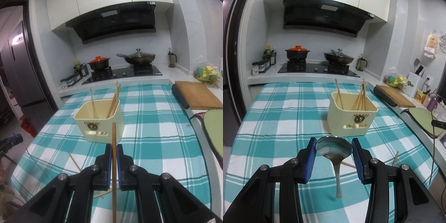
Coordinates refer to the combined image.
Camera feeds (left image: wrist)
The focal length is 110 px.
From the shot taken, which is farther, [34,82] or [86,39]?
[86,39]

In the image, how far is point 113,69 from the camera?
4.139 feet

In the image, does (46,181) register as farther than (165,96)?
No

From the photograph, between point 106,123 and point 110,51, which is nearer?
point 106,123

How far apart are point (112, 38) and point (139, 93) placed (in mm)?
886

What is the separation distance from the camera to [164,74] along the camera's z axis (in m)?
0.78

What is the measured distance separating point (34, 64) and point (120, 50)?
3.199 ft

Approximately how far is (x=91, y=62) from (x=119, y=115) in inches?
32.28

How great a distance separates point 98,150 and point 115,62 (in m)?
1.18

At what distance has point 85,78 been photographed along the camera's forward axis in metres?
1.18

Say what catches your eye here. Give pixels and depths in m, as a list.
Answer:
- cream bin (100, 120): 0.329 m

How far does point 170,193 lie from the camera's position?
3.8 centimetres

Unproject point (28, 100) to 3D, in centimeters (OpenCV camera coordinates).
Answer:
(-110.9, -16.4, 109.3)

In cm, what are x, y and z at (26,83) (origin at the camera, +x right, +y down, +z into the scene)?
(-101.5, -35.4, 93.1)

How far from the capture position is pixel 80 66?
1.24 m

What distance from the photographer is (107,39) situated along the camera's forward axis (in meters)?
1.08

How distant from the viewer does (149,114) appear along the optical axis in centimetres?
48.5

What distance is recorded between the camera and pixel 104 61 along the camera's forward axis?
0.98 m
